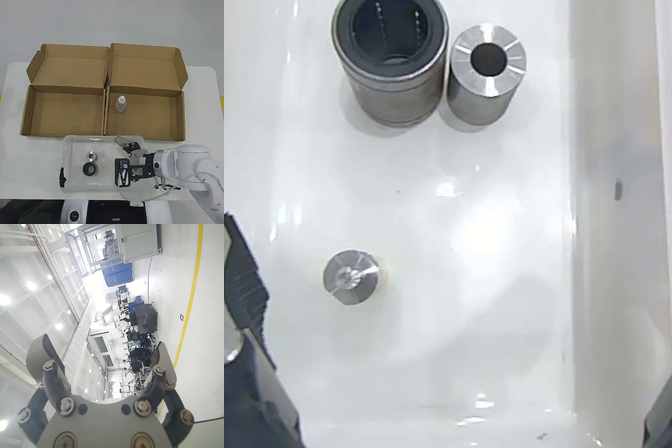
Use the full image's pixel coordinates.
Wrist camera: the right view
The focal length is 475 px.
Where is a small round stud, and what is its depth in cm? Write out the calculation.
Position in the image: (351, 278)
Edges: (330, 258), (374, 293)
Size in pixels = √((374 - 330)² + (293 - 258)²) = 56 px
Actual size ≈ 2.5 cm
Depth = focal length · actual size / size in pixels = 475 · 2.5 / 56 = 21.2 cm
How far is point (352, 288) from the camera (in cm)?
21.1
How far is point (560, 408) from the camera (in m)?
0.26
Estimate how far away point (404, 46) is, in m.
0.24
